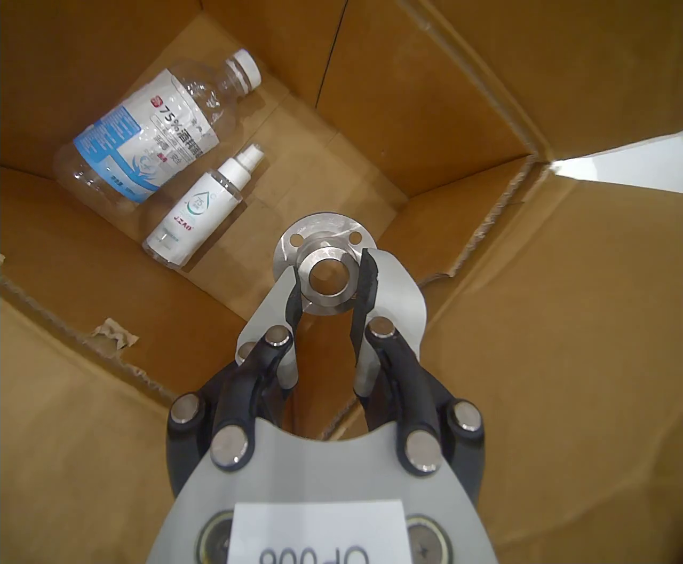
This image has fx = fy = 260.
Query: Report the depth value at the small white spray bottle at pixel [198, 207].
Result: The camera sees the small white spray bottle at pixel [198, 207] at a depth of 22.7 cm.
Query: Give me the depth of the round metal flange at pixel [325, 243].
Result: The distance between the lens and the round metal flange at pixel [325, 243] is 12.0 cm.
Query: Compute the depth of pixel [301, 10] in camera coordinates.
Result: The camera sees pixel [301, 10] at a depth of 16.3 cm.
Query: How much distance separates the camera from pixel [181, 216]?
Result: Relative to the camera, pixel [181, 216] sits at a depth of 22.6 cm.
Query: I want to know how far pixel [545, 470] is from the camera.
Result: The depth of pixel [545, 470] is 8.6 cm.
Query: What distance separates pixel [461, 133] from the camera?
Result: From the look of it, pixel [461, 133] is 16.9 cm from the camera.
